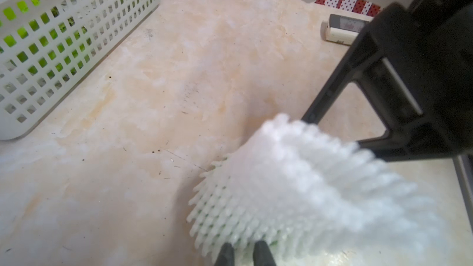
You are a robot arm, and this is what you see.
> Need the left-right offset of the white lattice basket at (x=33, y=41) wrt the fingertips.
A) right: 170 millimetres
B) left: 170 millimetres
B
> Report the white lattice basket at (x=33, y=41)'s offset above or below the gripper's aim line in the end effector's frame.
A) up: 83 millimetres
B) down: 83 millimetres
A
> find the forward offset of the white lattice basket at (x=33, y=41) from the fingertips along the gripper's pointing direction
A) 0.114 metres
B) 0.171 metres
A
